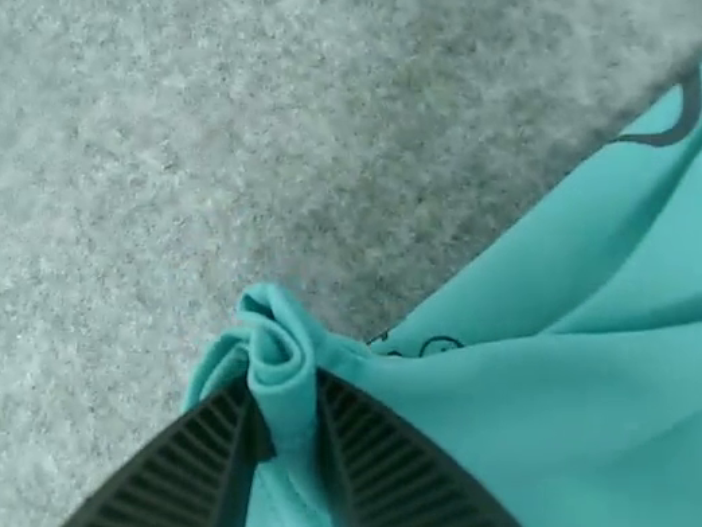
**Estimate the depth separation of the spot at pixel (x=227, y=156) relative to the spot at pixel (x=355, y=369). (Unit: mm) Tell me briefly.**
44 mm behind.

**Tell me the distance from the viewpoint to the spot at pixel (x=654, y=373). (Unit: mm) Tell me briefly.**
Its depth is about 119 mm.

**What's the depth of the spot at pixel (x=448, y=159) in this frame, in mm? Tell me briefly.**
The spot at pixel (x=448, y=159) sits about 157 mm away.

